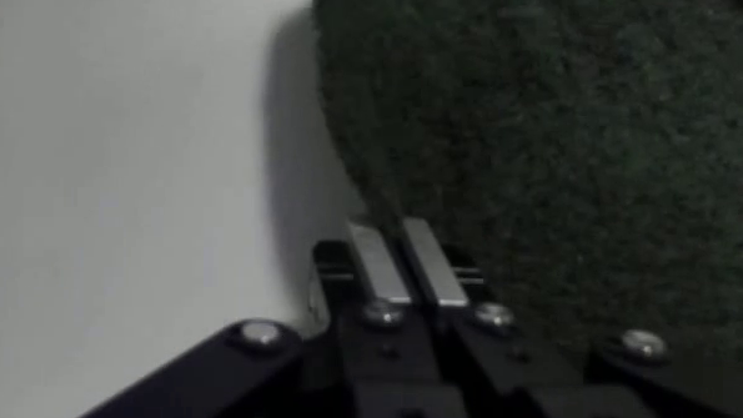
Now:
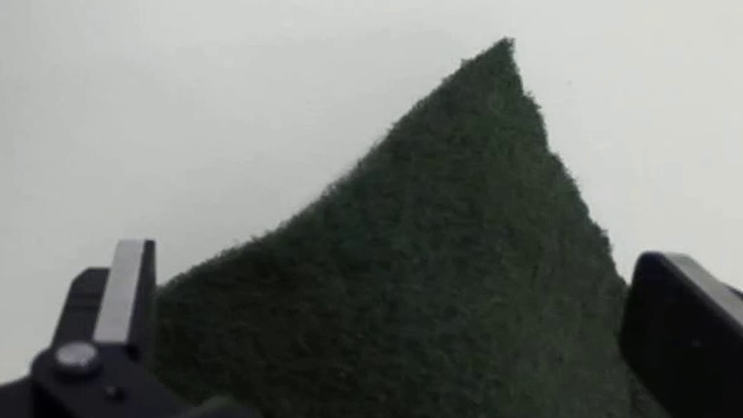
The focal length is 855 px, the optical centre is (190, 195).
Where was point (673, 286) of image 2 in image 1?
on the gripper
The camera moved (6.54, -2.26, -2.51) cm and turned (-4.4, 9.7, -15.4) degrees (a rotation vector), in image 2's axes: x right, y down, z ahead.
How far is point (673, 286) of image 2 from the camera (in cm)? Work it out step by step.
Match in image 1: it moves with the camera, so can't triangulate
Depth ≈ 15.0 cm
